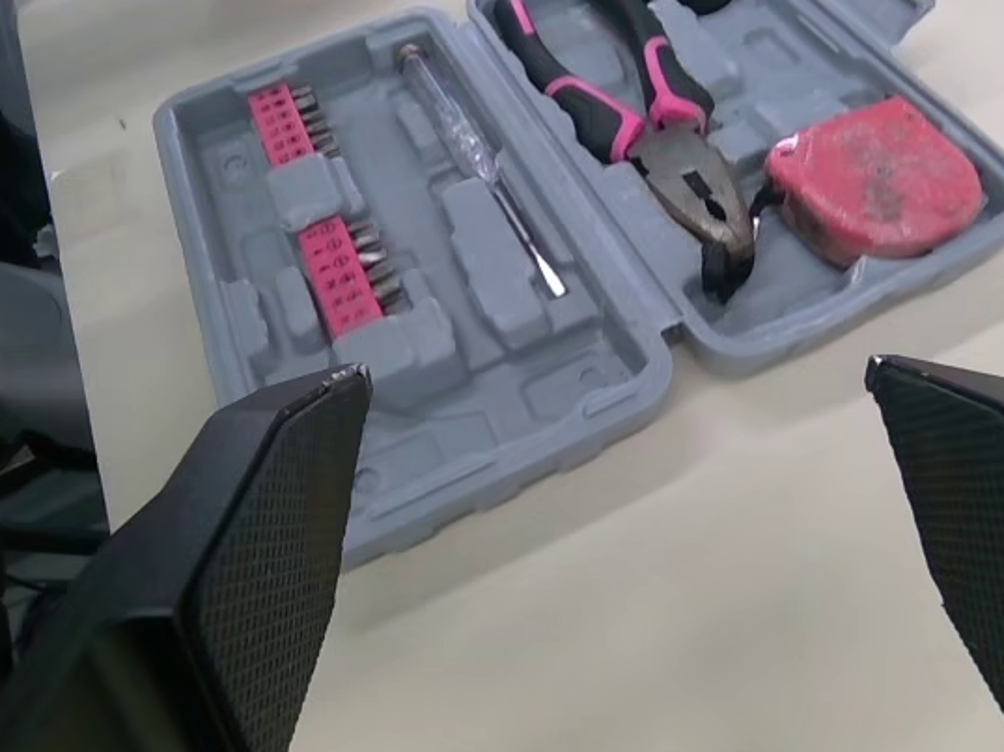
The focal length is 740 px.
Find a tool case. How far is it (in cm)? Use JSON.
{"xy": [504, 383], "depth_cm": 21.5}
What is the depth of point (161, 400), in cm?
23.4
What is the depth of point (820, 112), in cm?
25.6
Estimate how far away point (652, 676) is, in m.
0.18
